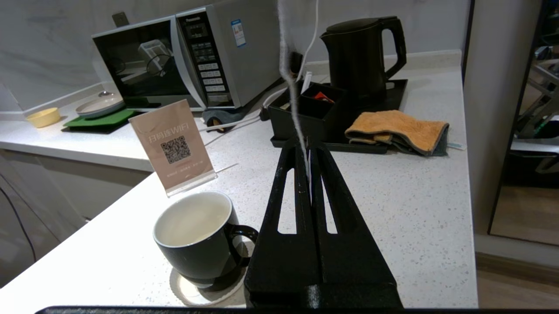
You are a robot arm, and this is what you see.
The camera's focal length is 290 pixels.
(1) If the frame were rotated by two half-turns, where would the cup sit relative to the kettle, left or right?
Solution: left
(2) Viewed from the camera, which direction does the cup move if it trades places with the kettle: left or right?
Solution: right
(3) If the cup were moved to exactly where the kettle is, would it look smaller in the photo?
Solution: yes
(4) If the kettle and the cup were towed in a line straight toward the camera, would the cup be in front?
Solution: yes
